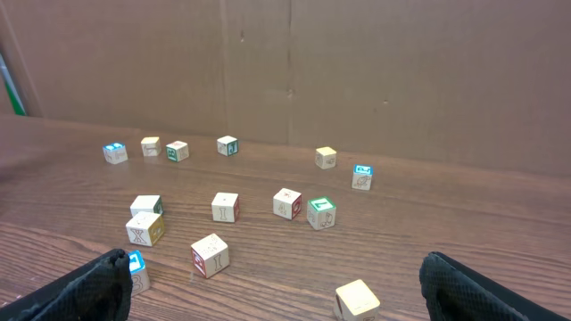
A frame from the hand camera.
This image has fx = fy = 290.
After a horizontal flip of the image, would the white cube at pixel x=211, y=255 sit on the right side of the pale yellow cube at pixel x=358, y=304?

yes

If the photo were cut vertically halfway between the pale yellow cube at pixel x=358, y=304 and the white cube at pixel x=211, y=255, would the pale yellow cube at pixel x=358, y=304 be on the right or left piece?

right

